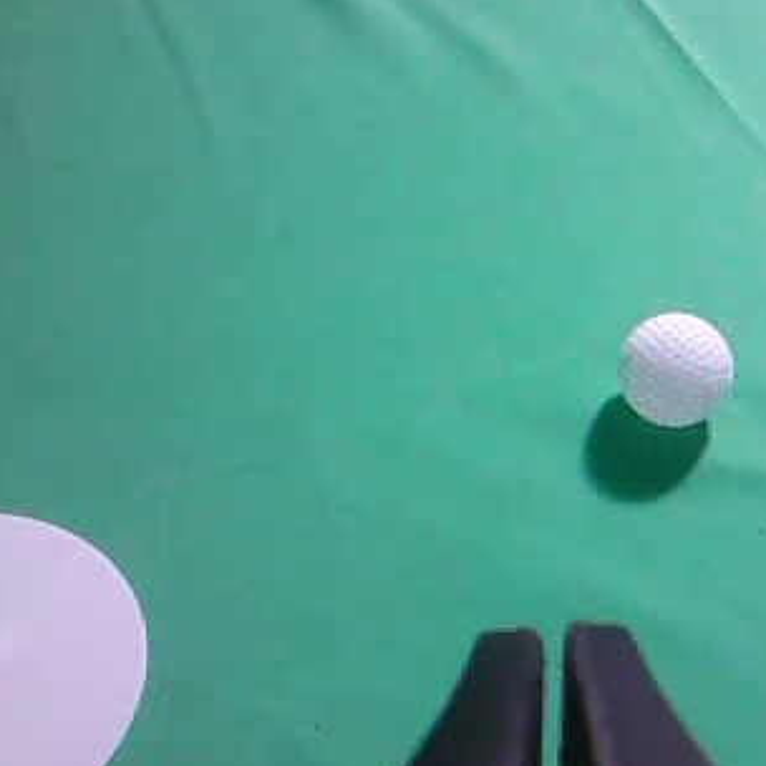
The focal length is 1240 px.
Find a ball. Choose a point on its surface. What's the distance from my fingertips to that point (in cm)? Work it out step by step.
Where the fingertips would meet: pixel (560, 722), depth ≈ 12.0 cm
Ball: pixel (674, 356), depth ≈ 41.6 cm
Ahead = object depth - fingertip depth = 41.6 - 12.0 = 29.6 cm
Right of the fingertips ≈ 4.4 cm
Down from the fingertips ≈ -4.5 cm
Straight-line distance = sqrt(ahead^2 + right^2 + down^2) = sqrt(29.6^2 + 4.4^2 + (-4.5)^2) = 30.3 cm
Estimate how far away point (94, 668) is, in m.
0.383
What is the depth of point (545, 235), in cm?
51.2
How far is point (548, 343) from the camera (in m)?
0.473
